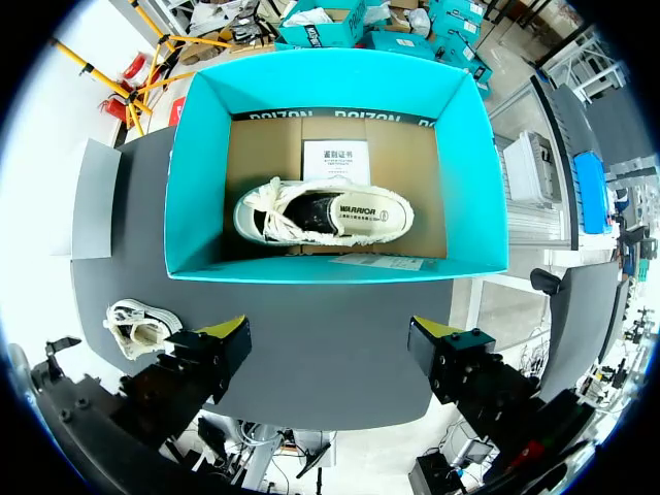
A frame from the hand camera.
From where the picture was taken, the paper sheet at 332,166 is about 347 millimeters away.
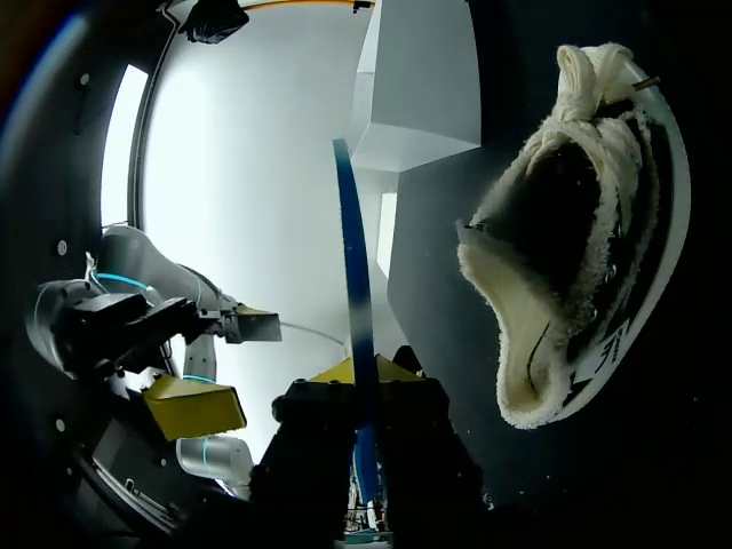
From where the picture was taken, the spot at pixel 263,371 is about 1699 millimeters away.
